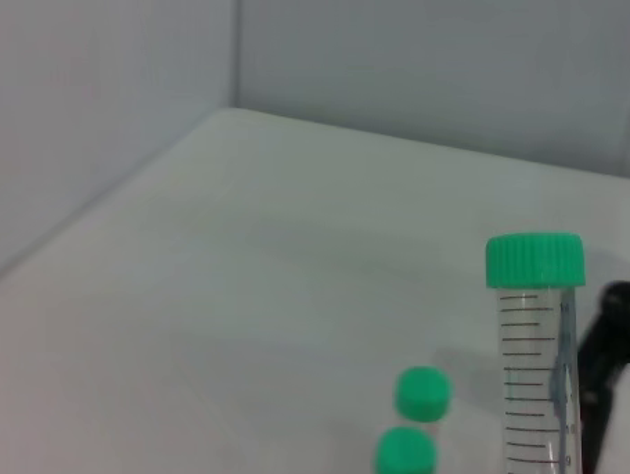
The camera's distance to pixel (277,65) comes out to 830 mm.
Seen from the camera, pixel (89,462) lies at a depth of 426 mm.
Pixel (150,433) appears at a camera distance of 447 mm.
